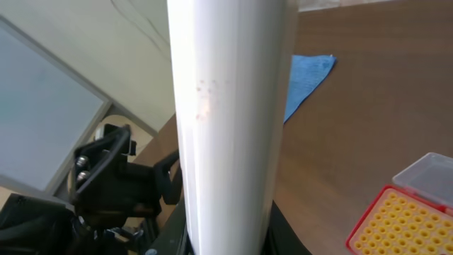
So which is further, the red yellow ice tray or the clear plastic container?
the clear plastic container
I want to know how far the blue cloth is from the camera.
around 0.533 m
